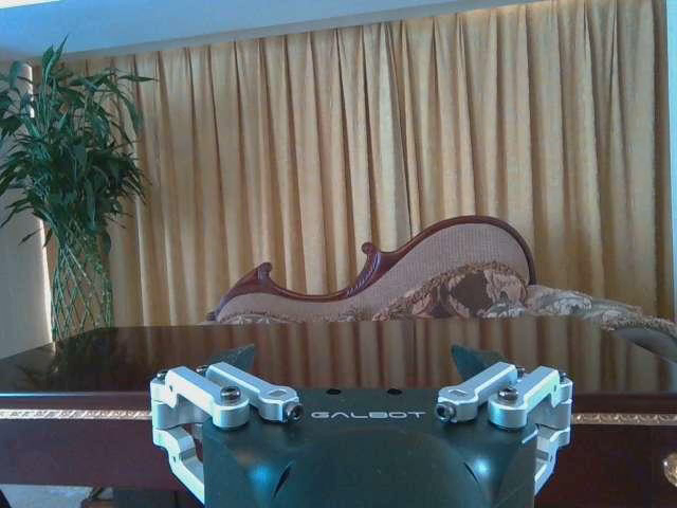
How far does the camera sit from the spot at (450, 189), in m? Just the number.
2.63
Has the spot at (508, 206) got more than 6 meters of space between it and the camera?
No.
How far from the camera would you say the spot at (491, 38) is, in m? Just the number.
2.54
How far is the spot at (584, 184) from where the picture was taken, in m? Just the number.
2.48
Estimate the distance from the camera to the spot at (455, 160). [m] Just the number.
2.61
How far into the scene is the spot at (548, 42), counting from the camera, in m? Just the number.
2.49
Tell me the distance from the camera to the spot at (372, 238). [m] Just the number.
2.64
